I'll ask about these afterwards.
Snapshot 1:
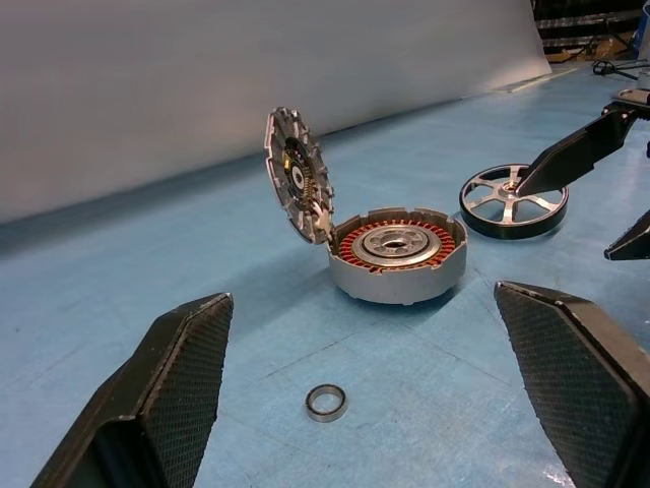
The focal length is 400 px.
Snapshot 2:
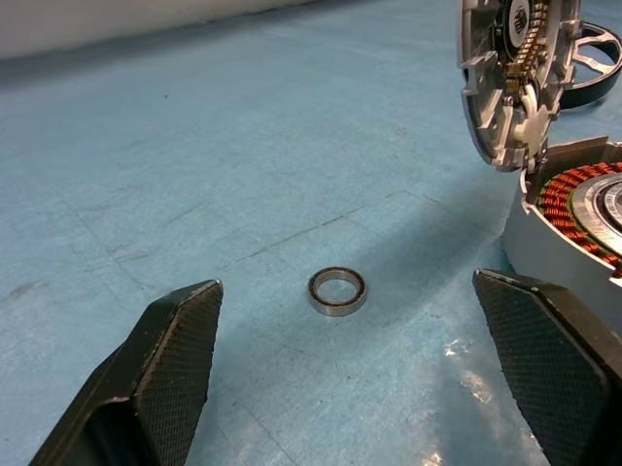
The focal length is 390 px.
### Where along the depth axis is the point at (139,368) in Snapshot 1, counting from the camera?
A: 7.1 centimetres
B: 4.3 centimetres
A

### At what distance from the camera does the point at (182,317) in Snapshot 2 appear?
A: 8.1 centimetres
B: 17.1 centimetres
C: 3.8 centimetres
A

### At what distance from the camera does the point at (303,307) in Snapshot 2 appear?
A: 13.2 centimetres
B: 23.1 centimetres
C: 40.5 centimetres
A

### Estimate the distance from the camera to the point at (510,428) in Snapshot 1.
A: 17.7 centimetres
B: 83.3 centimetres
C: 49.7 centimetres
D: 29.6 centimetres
A

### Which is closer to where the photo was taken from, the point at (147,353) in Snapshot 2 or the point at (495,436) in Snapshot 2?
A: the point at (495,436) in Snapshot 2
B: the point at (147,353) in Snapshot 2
B

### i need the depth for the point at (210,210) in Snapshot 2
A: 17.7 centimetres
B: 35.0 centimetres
A

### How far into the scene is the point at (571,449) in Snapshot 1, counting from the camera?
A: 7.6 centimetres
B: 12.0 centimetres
A

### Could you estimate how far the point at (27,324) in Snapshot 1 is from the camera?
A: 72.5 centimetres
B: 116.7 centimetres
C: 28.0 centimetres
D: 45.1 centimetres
C

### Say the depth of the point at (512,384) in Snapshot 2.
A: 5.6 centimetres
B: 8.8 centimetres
B

